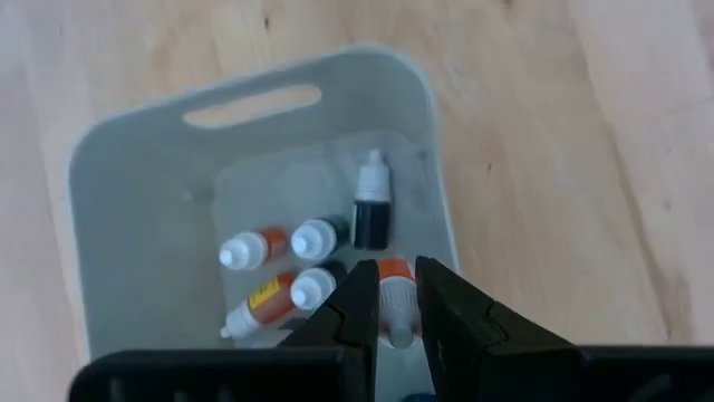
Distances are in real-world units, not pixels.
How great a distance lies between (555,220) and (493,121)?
2.16 inches

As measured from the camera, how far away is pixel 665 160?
15.8cm

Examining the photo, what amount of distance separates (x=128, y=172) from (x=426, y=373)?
0.540 feet

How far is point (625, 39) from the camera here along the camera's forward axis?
0.16 m

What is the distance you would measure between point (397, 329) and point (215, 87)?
105 millimetres

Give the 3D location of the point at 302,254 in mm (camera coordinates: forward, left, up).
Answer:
(167, 26, -23)

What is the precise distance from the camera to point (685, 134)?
0.515 ft

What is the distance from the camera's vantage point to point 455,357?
0.07 metres

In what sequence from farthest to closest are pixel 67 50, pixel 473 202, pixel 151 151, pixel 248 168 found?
pixel 67 50 → pixel 248 168 → pixel 473 202 → pixel 151 151

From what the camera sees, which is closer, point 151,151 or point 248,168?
point 151,151

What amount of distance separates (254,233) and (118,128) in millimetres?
69

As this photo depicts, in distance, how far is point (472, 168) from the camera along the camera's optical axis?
0.18m

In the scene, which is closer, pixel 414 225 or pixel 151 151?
pixel 151 151

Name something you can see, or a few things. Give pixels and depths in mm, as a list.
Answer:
- pale tray (135,190): 155 mm
- orange-labelled food coloring bottle (395,292): 95 mm

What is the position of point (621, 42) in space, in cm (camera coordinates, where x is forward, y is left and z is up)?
(16.3, -11.9, 7.4)

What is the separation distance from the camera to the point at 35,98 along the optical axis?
0.24 m

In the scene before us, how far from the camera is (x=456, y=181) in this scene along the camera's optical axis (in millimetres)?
178

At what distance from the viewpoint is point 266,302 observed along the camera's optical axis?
0.17 m
